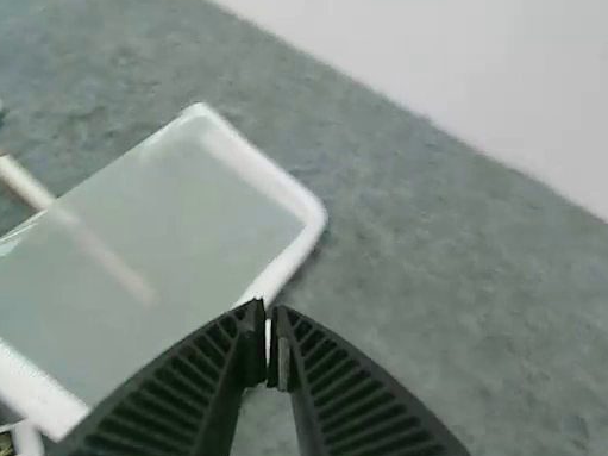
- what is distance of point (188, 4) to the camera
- 20.7 in
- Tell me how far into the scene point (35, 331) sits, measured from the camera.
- 11.1 in
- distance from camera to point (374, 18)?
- 19.3 in
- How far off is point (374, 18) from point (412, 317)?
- 11.2 in
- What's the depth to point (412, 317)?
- 14.4 in
